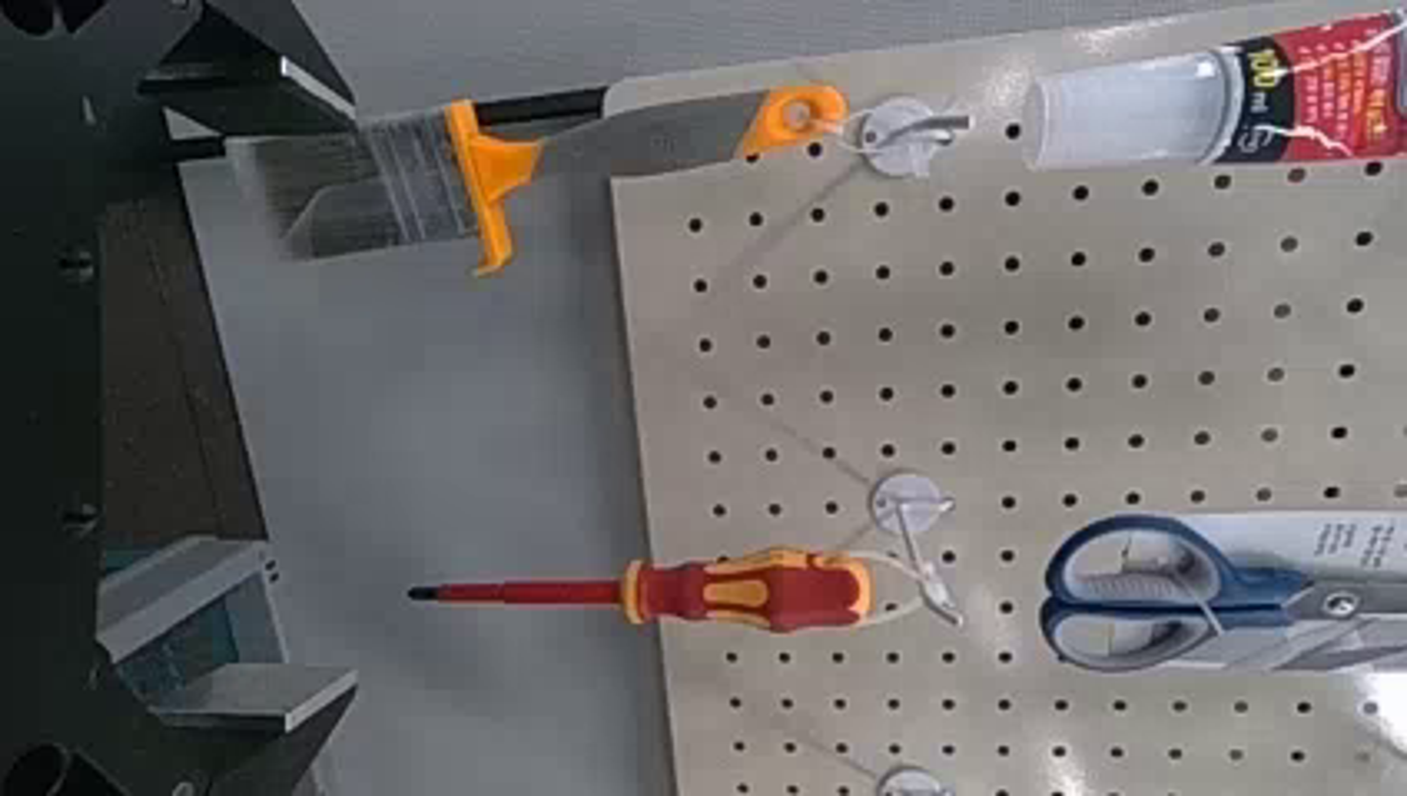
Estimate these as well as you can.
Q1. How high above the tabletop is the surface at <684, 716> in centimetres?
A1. 2.9

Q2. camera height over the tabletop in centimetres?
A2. 37.4

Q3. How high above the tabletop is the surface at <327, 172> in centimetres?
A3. 11.1

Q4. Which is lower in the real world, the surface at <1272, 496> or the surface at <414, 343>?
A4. surface at <414, 343>

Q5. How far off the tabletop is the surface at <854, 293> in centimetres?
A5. 2.6

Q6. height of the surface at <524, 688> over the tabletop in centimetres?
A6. 0.0

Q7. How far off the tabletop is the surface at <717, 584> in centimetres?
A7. 11.7

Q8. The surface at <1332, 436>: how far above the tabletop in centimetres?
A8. 2.0

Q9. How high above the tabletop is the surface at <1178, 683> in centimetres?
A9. 2.6

